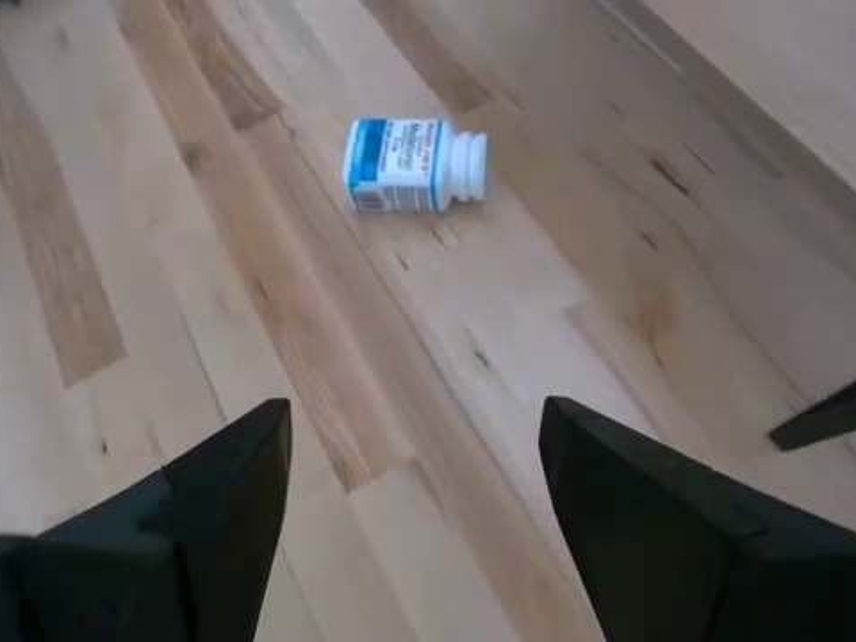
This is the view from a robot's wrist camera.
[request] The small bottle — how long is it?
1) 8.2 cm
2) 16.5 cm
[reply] 1
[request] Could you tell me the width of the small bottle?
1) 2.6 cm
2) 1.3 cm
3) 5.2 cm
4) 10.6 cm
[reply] 3
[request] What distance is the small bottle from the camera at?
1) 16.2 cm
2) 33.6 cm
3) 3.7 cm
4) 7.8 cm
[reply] 2
